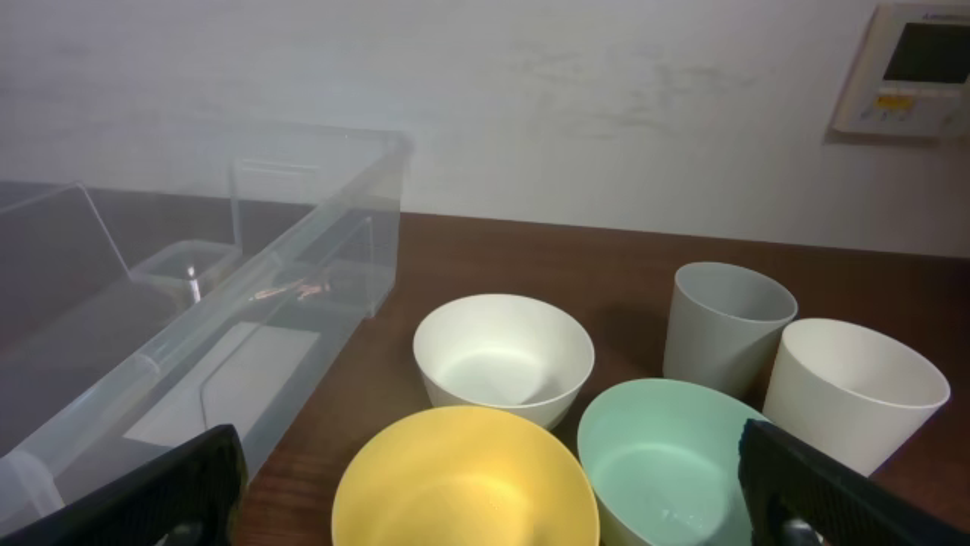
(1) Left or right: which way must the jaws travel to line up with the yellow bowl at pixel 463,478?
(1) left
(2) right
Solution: 1
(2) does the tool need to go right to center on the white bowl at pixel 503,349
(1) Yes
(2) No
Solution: 1
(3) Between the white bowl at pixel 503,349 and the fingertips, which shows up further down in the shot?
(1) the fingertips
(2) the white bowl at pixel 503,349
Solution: 1
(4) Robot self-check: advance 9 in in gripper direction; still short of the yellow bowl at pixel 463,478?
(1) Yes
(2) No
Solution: 2
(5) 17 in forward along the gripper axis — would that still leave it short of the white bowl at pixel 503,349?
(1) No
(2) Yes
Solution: 1
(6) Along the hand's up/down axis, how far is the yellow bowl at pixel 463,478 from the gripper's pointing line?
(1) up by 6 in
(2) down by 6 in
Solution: 2
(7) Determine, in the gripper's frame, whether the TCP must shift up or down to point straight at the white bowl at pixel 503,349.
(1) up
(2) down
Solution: 2
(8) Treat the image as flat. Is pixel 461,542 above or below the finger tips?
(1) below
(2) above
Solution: 1
